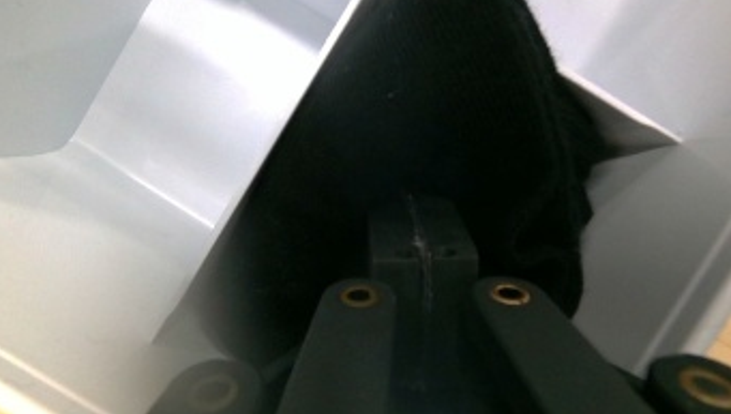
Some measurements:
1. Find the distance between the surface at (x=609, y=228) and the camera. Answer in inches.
3.0 inches
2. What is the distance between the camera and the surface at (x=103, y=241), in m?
0.102 meters
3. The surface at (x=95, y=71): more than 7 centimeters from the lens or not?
yes
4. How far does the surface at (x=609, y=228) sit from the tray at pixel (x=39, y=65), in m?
0.124 meters
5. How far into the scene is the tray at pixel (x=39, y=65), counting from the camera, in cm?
10.5 centimeters
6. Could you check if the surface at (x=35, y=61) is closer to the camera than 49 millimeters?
no
